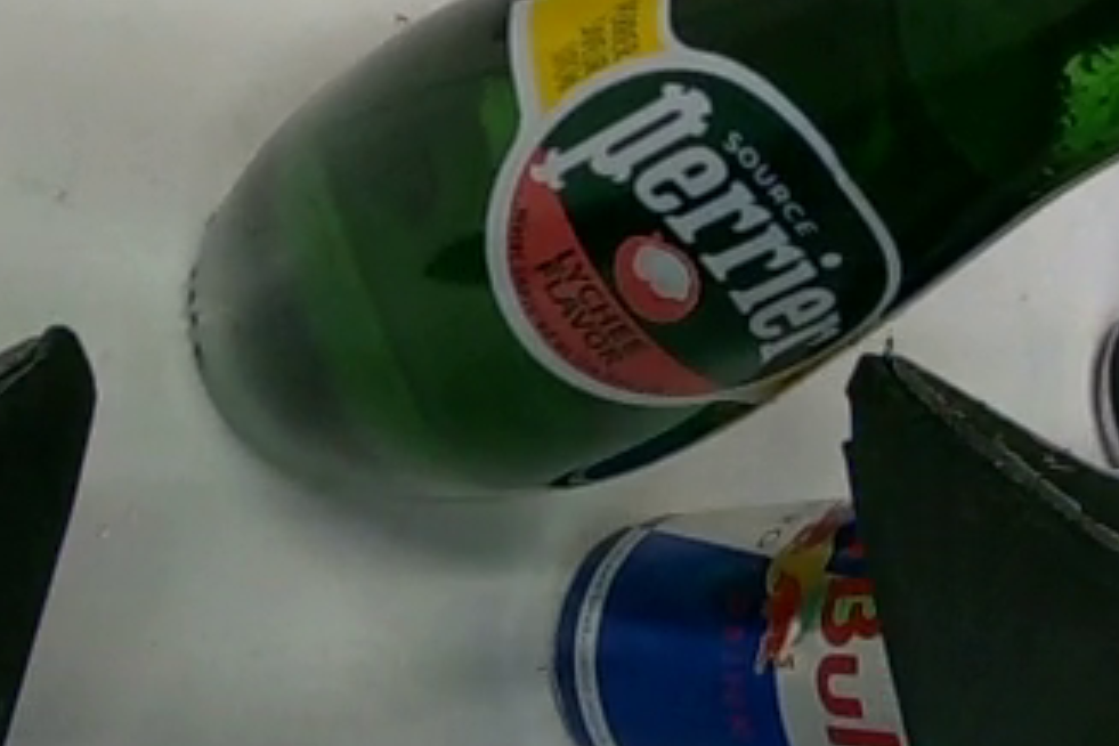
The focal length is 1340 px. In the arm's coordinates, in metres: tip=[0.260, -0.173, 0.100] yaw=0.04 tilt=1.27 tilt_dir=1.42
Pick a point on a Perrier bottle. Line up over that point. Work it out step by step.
Perrier bottle: at (590, 244)
Going straight down, the gripper lands at: (396, 400)
Error right in the picture ≈ 0.003 m
Error up in the picture ≈ 0.011 m
Picture right, in the arm's axes = (cos(yaw), sin(yaw)) = (cos(0.04), sin(0.04)) = (0.999, 0.040)
Picture up, in the arm's axes = (-sin(yaw), cos(yaw)) = (-0.040, 0.999)
Move = error right · picture right + error up · picture up = 0.003 · (0.999, 0.040) + 0.011 · (-0.040, 0.999) = (0.003, 0.011) m
Goal = tip + move = (0.260, -0.173) + (0.003, 0.011) = (0.263, -0.162) m
Length of the move = √(0.003² + 0.011²) = 0.011 m
Lined up to begin with (within 0.02 m)? 0.011 < 0.02, so yes
